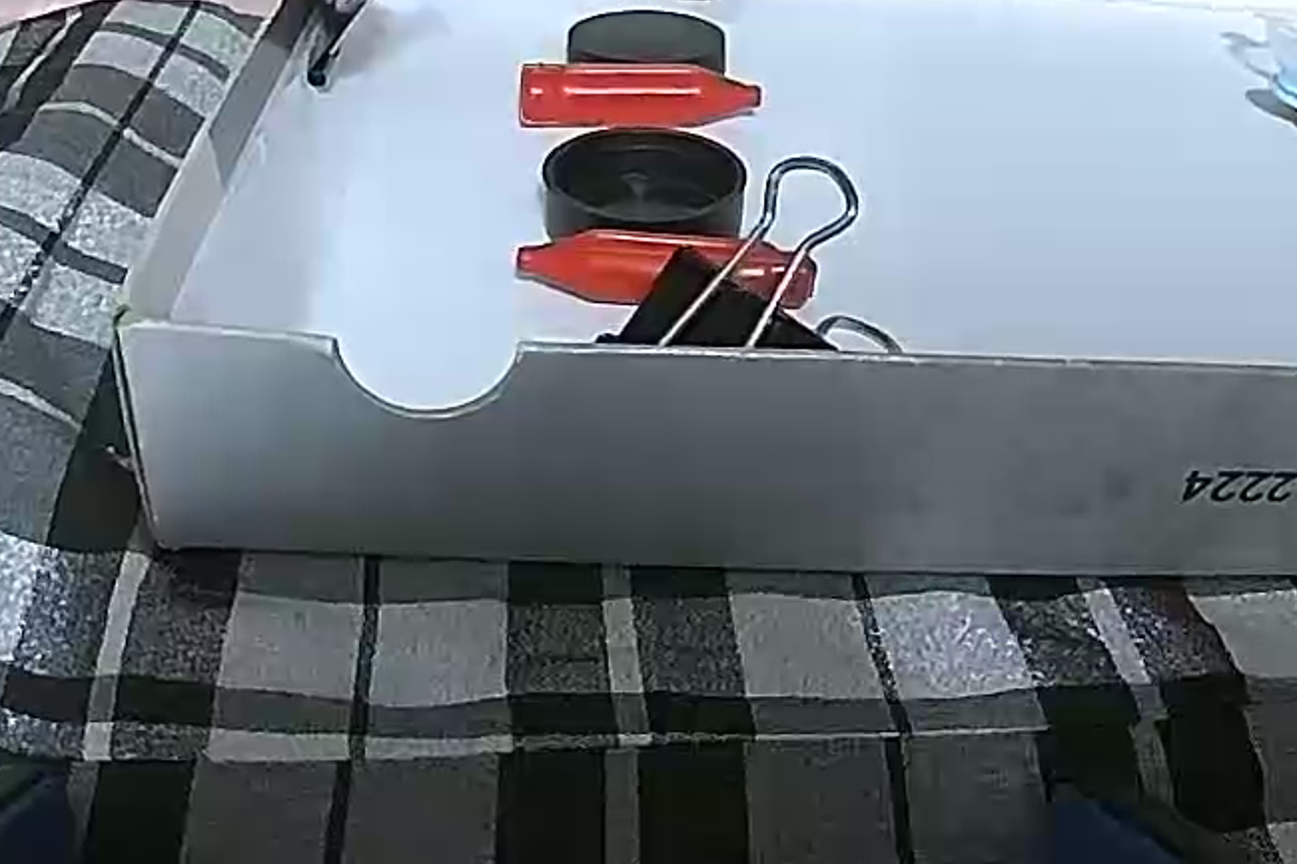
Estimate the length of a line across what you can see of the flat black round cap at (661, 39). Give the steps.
Actual size ≈ 3.3 cm
Opposite edges: (568, 34), (725, 43)
Size in pixels = √((725 − 568)² + (43 − 34)²) = 157 px
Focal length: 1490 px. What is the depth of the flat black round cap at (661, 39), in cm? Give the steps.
Distance = focal length × actual size ÷ size in pixels = 1490 × 3.3 ÷ 157 = 31.3 cm
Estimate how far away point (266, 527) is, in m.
0.179
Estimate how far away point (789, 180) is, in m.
0.261
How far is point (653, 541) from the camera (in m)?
0.178
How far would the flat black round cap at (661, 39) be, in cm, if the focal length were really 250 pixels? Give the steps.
Distance = focal length × actual size ÷ size in pixels = 250 × 3.3 ÷ 157 = 5.3 cm
